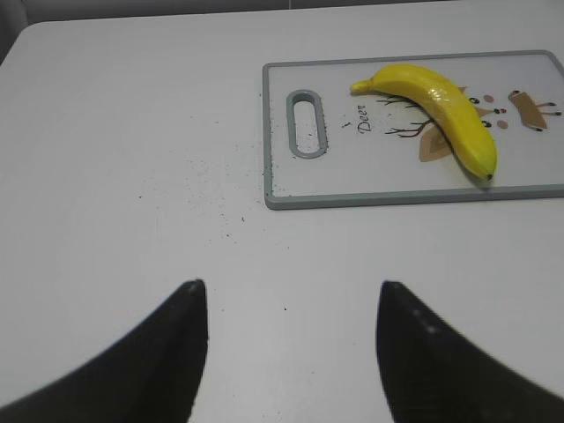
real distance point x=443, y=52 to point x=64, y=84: 47.9 centimeters.
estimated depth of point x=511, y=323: 32.4 centimeters.
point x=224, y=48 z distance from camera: 58.4 centimeters.
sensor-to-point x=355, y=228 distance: 38.6 centimeters.
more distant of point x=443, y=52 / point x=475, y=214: Point x=443, y=52.
